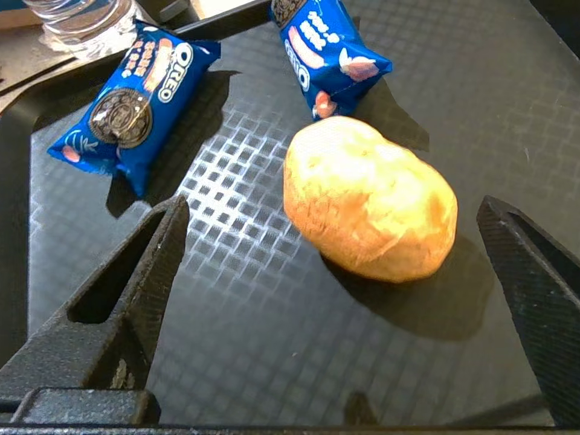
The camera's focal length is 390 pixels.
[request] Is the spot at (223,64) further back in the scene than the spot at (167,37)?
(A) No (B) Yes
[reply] B
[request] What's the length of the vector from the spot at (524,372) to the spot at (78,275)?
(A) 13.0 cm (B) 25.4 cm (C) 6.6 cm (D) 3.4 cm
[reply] B
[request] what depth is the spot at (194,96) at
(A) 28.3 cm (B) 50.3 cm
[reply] A
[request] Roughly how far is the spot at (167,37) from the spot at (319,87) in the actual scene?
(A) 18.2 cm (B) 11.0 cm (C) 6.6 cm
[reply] B
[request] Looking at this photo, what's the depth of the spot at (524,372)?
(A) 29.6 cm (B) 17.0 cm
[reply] B
